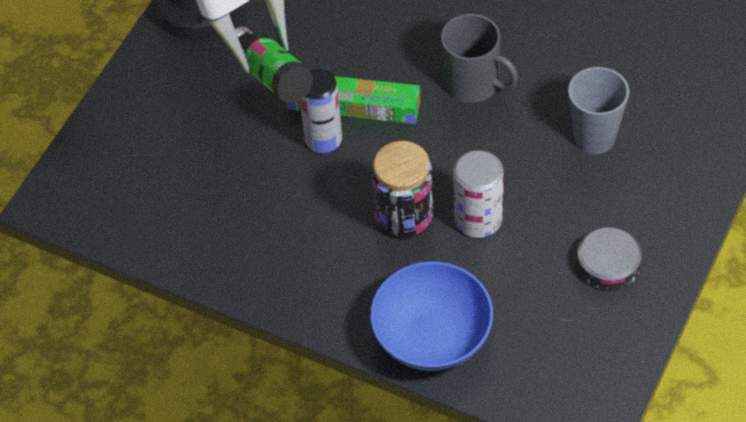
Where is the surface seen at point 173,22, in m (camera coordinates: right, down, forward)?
(-0.295, -0.279, 2.825)

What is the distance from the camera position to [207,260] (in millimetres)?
2626

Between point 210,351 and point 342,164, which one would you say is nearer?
point 342,164

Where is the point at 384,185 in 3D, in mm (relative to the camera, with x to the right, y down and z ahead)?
(16, -33, 2540)

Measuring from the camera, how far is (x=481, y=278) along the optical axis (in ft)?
8.502

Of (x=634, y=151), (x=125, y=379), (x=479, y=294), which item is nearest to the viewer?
(x=479, y=294)

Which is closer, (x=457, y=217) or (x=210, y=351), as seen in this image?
(x=457, y=217)

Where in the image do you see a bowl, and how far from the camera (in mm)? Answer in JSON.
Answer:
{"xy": [431, 316], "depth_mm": 2557}

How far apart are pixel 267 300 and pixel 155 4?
1.759 feet

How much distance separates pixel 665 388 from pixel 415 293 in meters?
0.879

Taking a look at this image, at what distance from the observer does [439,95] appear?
276.9 centimetres

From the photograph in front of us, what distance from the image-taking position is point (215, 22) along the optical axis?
228.7 centimetres

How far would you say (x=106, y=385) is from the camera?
334.2cm

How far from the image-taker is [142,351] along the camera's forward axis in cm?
337.8

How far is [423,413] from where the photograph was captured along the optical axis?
10.777 ft

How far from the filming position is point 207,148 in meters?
2.734

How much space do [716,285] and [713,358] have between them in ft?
0.493

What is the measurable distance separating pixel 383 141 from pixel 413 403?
717mm
